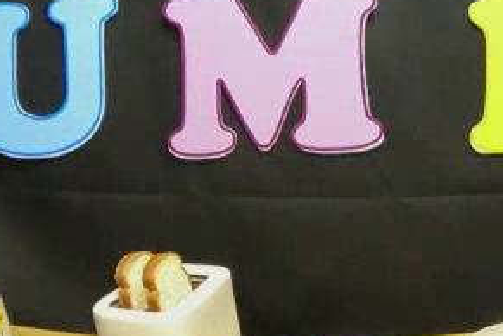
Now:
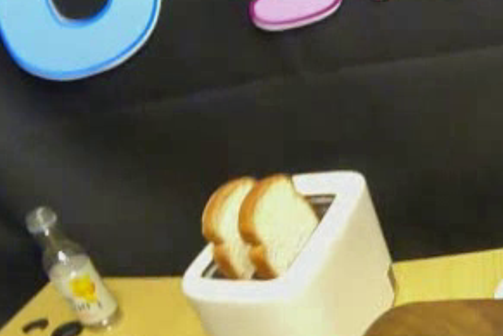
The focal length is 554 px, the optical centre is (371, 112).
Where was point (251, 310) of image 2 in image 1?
[140, 329]
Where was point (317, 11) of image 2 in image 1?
[216, 151]
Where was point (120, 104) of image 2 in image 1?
[48, 188]
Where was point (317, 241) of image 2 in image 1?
[192, 297]
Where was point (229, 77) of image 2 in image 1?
[139, 187]
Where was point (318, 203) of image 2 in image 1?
[195, 280]
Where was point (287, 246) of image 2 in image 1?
[172, 296]
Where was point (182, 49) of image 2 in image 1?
[110, 158]
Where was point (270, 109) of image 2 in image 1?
[162, 216]
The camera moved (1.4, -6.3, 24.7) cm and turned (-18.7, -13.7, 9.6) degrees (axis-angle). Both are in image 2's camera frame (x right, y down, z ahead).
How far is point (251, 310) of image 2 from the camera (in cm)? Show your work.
In image 1: (140, 329)
Lens distortion: too large to triangulate
Estimated depth: about 40.8 cm
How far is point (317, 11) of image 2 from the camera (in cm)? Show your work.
In image 1: (216, 151)
Lens distortion: too large to triangulate
Estimated depth: about 68.1 cm
